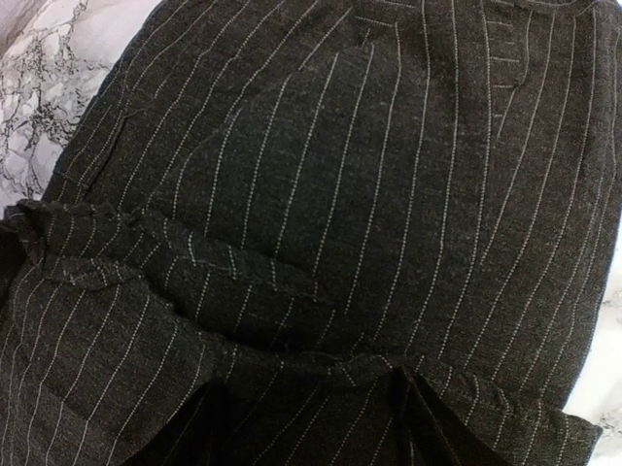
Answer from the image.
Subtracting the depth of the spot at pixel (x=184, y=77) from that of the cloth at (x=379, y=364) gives -0.030 m.
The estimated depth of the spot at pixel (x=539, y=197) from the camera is 0.102 m.
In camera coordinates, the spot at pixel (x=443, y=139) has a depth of 0.114 m.
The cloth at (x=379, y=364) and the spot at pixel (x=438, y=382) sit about 0.022 m from each other.
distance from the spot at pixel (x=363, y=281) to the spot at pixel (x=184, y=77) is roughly 0.112 m
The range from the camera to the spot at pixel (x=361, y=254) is 0.110 m.
